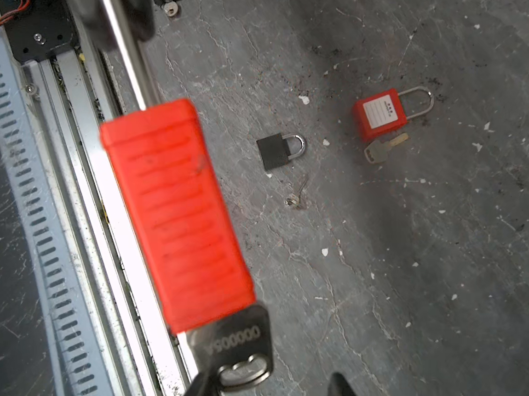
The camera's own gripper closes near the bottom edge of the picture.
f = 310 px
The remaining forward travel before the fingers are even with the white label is 27.2 cm.
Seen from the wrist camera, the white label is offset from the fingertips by 11.9 cm right.
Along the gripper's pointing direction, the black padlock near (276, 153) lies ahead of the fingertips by 25.8 cm.
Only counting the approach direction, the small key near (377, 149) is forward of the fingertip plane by 27.0 cm.
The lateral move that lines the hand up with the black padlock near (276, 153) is 1.0 cm right.
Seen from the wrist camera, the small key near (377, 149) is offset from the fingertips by 12.1 cm right.
